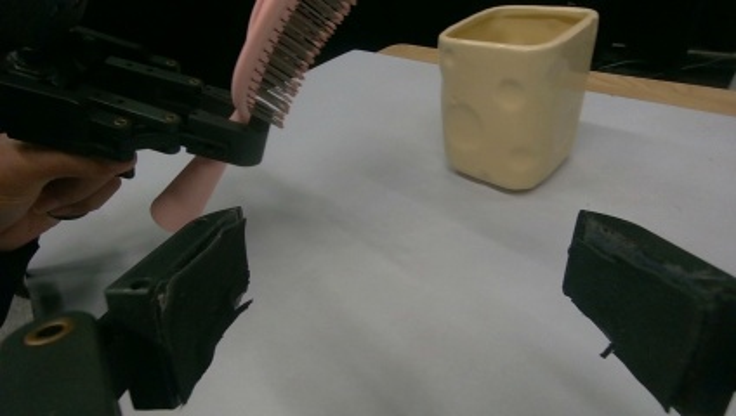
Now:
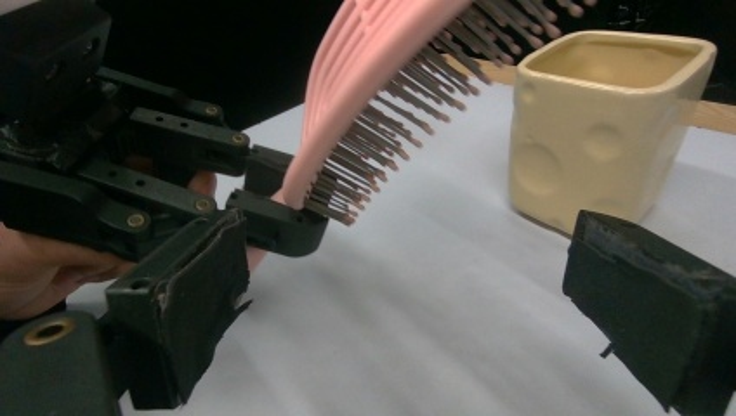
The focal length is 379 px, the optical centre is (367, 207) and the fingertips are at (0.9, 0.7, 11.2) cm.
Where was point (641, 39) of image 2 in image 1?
[542, 10]
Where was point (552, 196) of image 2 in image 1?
[479, 151]
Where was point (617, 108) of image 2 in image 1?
[517, 64]
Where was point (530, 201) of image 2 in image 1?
[462, 160]
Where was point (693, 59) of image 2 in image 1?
[579, 22]
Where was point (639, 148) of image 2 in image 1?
[539, 98]
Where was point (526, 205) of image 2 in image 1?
[460, 163]
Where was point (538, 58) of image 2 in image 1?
[459, 29]
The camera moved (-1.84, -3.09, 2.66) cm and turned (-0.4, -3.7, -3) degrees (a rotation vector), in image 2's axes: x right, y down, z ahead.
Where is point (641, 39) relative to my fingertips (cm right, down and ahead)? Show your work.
Match in image 1: (542, 10)
Lens distortion: small
Without the rotation = (542, 10) rotated by (0.4, 3.7, 3) degrees = (584, 10)
Disparity in x = 584 − 641 = -57 px
Pixels from centre = 584 − 367 = 217 px
Depth = (focal length × move right − pixels from centre × move ahead) ÷ disparity = (379 × (-1.84) − 217 × 2.66) ÷ (-57) = (-697.36 − 577.22) ÷ (-57) = -1274.58 ÷ (-57) = 22.4 cm
Right of the camera ≈ 16.4 cm
Down from the camera ≈ -10.1 cm
Offset = (right, down, depth) − fingertips = (16.4, -10.1, 22.4) − (0.9, 0.7, 11.2) = (15.5, -10.8, 11.2) cm
Between the fingers? no
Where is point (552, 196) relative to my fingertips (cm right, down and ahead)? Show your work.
Match in image 1: (479, 151)
Lens distortion: small
Without the rotation = (479, 151) rotated by (0.4, 3.7, 3) degrees = (509, 154)
Disparity in x = 509 − 552 = -43 px
Pixels from centre = 509 − 367 = 142 px
Depth = (focal length × move right − pixels from centre × move ahead) ÷ disparity = (379 × (-1.84) − 142 × 2.66) ÷ (-43) = (-697.36 − 377.72) ÷ (-43) = -1075.08 ÷ (-43) = 25.0 cm
Right of the camera ≈ 12.4 cm
Down from the camera ≈ -0.7 cm
Offset = (right, down, depth) − fingertips = (12.4, -0.7, 25.0) − (0.9, 0.7, 11.2) = (11.5, -1.4, 13.8) cm
Between the fingers? no
